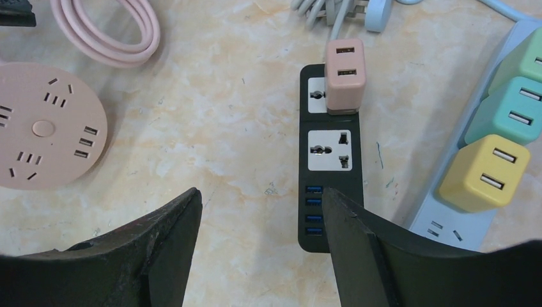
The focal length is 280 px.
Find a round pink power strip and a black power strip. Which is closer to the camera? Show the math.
Round pink power strip: at (45, 131), depth ≈ 23.8 cm
Black power strip: at (333, 180), depth ≈ 21.2 cm
Comparison: 21.2 < 23.8
Closer: black power strip
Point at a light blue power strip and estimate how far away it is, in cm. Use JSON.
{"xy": [447, 220], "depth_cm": 19.3}
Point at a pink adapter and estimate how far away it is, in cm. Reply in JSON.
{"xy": [346, 73], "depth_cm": 19.1}
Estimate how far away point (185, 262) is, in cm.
12.0
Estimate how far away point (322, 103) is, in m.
0.23
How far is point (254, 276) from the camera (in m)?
0.23
